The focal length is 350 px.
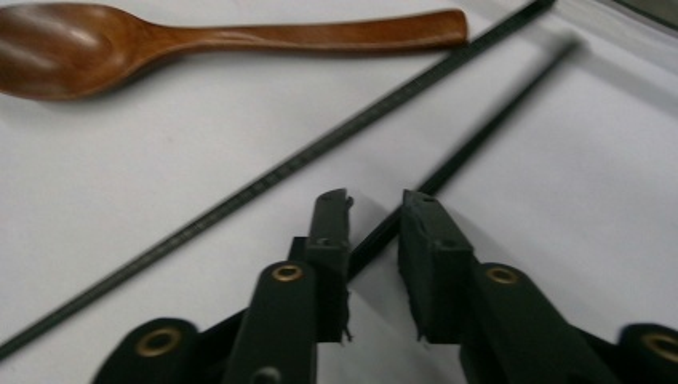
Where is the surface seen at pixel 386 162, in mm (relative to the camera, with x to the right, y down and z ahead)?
(16, -10, 115)

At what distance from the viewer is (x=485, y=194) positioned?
0.360ft

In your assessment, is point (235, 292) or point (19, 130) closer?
point (235, 292)

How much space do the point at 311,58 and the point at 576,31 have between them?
9.7 centimetres

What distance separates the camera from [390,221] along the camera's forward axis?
10.8cm

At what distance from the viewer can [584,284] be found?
0.328 feet

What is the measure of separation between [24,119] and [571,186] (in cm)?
19.5

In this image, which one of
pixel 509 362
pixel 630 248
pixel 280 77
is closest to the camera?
pixel 509 362

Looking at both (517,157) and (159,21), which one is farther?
(159,21)

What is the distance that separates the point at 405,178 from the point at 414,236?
43mm

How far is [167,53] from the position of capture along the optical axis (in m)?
0.12

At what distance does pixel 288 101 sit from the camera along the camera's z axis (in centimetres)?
12.5

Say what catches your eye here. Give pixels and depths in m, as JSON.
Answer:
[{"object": "brown wooden spoon", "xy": [199, 39], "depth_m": 0.124}]

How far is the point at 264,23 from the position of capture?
13.6 centimetres

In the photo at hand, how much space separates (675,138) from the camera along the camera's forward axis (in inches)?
4.37

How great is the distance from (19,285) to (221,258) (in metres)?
0.07

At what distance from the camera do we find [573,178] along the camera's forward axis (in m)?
0.11

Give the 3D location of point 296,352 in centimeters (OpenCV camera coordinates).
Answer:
(-0.6, 2.3, 4.9)
